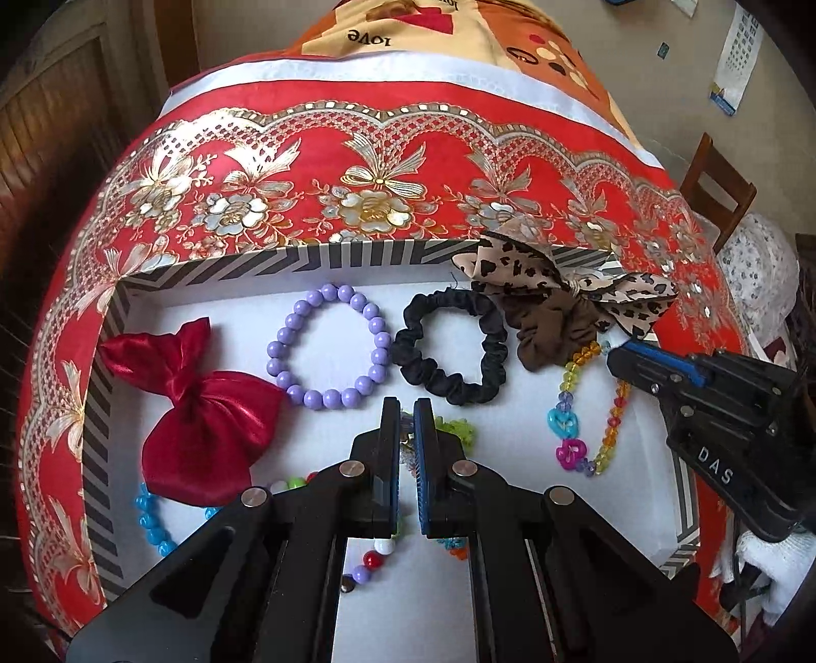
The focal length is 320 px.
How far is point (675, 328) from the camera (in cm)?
22.0
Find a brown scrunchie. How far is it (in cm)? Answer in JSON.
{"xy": [556, 325], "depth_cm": 15.7}
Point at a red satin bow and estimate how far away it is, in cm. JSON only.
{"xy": [199, 452], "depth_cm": 10.2}
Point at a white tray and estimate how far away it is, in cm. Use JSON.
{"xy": [421, 592], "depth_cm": 11.3}
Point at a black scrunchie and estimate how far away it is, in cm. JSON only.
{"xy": [421, 371], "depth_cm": 15.5}
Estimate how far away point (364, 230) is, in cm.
20.6
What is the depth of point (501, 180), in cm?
25.4
